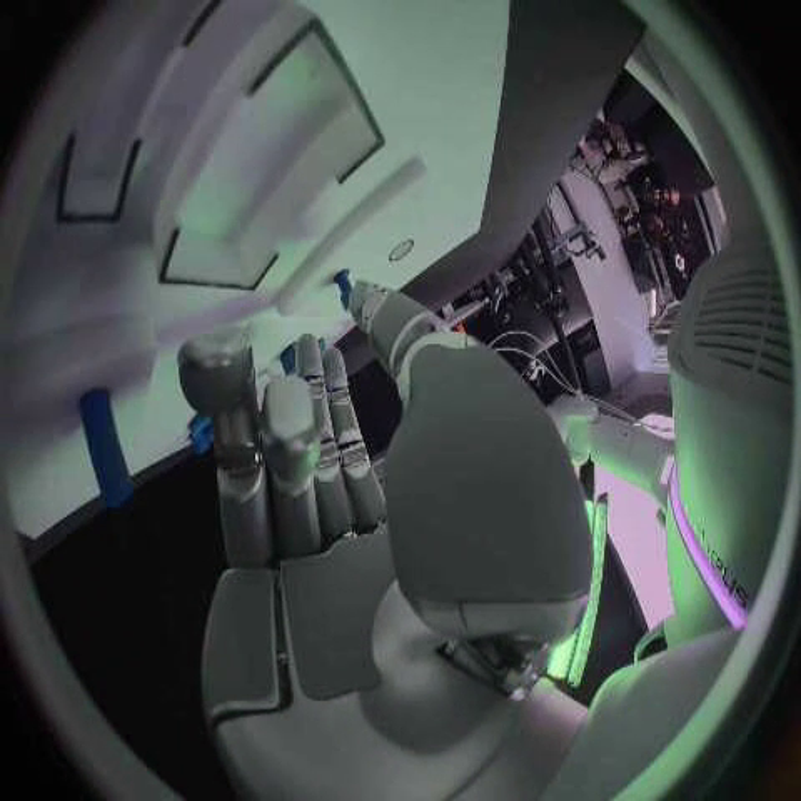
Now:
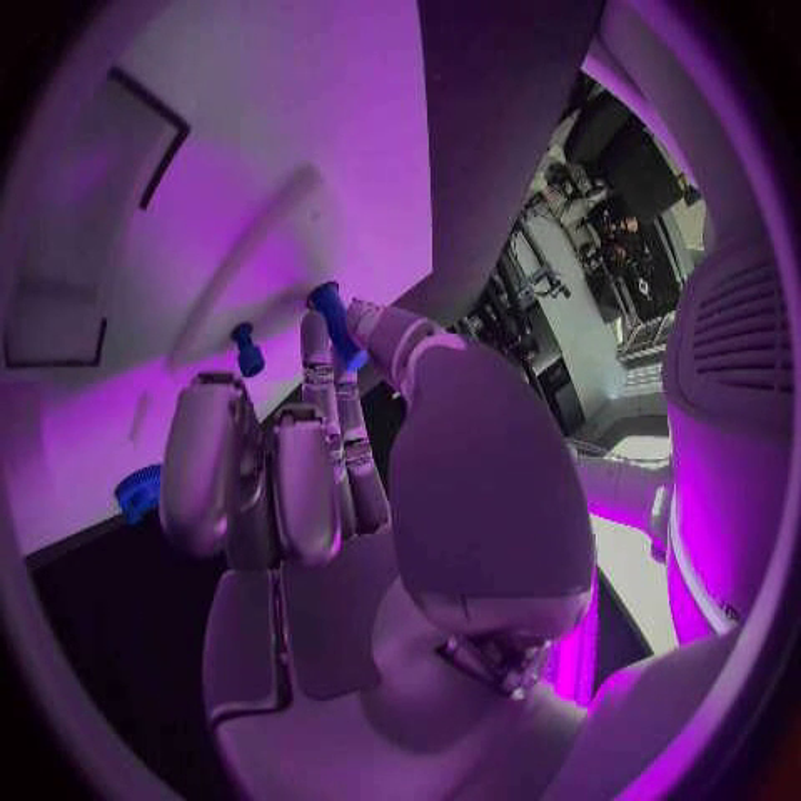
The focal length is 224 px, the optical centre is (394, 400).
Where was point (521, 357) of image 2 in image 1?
[551, 315]
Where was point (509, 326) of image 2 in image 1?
[541, 282]
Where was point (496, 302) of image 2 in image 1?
[529, 257]
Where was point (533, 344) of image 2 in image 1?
[563, 304]
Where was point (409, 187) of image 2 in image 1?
[475, 172]
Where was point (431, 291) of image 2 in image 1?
[475, 247]
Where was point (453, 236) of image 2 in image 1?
[500, 203]
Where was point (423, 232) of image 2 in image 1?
[478, 202]
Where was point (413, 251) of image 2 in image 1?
[468, 216]
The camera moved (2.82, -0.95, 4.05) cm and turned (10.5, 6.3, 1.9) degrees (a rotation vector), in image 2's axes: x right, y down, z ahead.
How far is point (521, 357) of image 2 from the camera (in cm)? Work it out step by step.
Same point in image 1: (551, 315)
Lens distortion: too large to triangulate
Estimated depth ~ 53.6 cm
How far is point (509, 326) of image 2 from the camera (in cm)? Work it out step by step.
Same point in image 1: (541, 282)
Lens distortion: too large to triangulate
Estimated depth ~ 50.7 cm
